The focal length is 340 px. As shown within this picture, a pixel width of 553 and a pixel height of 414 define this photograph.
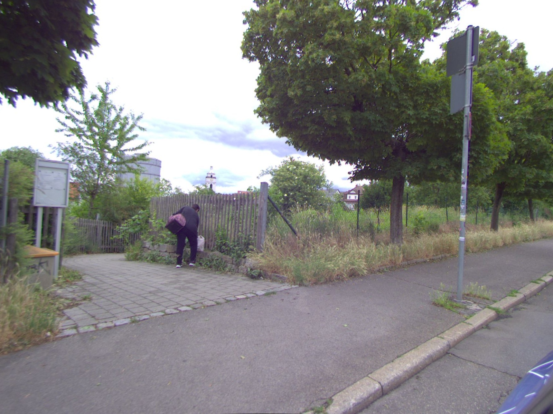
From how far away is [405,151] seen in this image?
28.6 ft

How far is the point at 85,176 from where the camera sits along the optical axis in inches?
508

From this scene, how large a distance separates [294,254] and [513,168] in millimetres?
9959

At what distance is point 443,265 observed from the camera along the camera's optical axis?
849 centimetres

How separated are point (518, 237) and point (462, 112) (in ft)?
35.0

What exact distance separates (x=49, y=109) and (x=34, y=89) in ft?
2.00

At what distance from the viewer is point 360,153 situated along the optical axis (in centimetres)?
822

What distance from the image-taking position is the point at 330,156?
8662 millimetres

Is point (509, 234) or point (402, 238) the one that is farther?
point (509, 234)

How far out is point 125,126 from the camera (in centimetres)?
1444

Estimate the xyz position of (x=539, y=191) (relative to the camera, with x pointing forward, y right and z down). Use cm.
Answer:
(1814, 1350, -75)

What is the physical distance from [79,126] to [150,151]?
13.0 ft

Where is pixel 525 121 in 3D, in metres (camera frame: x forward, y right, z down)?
(11.68, 8.28, -2.75)

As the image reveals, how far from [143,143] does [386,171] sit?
9569mm

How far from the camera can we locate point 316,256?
275 inches

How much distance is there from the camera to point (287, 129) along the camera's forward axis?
27.2 feet

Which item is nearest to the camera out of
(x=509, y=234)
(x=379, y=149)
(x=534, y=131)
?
(x=379, y=149)

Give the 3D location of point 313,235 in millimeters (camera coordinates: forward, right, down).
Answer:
(7435, 797, 598)

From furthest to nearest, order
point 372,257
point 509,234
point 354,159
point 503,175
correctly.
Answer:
point 509,234 > point 503,175 > point 354,159 > point 372,257

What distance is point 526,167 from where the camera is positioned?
1213 cm

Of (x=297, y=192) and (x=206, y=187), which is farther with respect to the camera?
(x=206, y=187)

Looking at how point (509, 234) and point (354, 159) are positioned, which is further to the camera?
point (509, 234)

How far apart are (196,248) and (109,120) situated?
9036 mm
